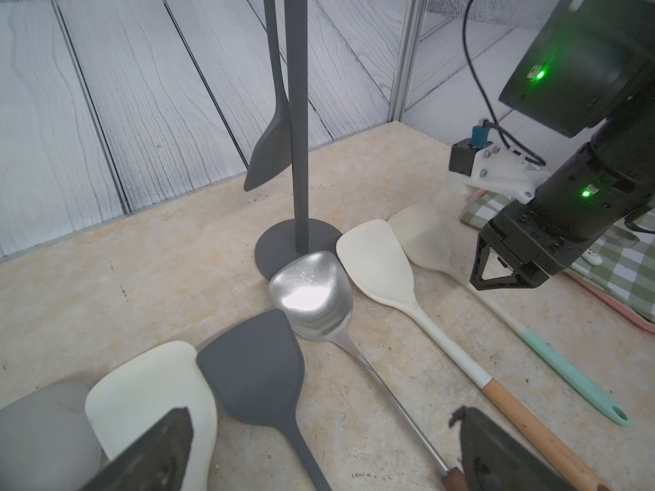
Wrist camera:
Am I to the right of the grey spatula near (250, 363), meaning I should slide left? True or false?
true
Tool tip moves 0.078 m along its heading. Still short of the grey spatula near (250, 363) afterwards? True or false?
true
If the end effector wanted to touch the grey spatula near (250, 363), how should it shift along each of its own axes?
0.062 m left, 0.111 m down and 0.128 m forward
